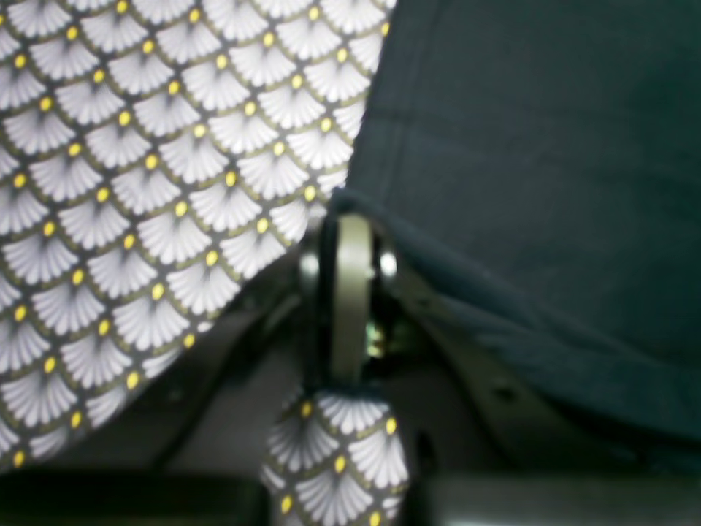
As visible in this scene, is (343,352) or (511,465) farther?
(343,352)

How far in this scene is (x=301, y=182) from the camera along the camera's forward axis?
19.2cm

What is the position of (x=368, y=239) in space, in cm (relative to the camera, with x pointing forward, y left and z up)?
(10.0, -0.4, 0.6)

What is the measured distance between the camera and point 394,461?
17.6 cm

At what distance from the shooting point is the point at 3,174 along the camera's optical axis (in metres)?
0.182

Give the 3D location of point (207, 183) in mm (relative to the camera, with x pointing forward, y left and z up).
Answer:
(187, 69, 38)

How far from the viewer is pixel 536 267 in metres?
0.192

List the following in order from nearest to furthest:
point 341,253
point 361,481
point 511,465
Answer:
point 511,465 < point 341,253 < point 361,481

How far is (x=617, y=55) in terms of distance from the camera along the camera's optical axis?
0.216m

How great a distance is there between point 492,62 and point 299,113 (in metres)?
0.104

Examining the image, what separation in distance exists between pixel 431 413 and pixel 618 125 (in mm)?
206

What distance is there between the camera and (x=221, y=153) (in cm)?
19.0

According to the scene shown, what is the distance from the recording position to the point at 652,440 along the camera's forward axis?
178mm

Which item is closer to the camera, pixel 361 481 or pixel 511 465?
pixel 511 465

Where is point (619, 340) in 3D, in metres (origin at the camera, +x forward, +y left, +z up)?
(0.190, -0.127, -0.037)

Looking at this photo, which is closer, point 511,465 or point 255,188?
point 511,465

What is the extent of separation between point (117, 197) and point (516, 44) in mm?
216

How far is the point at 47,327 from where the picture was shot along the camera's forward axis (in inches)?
6.75

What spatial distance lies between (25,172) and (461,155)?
0.691ft

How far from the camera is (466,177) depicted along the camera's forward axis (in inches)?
7.77

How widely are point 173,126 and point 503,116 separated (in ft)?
0.540

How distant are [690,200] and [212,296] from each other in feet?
0.792

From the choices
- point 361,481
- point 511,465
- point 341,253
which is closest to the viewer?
point 511,465
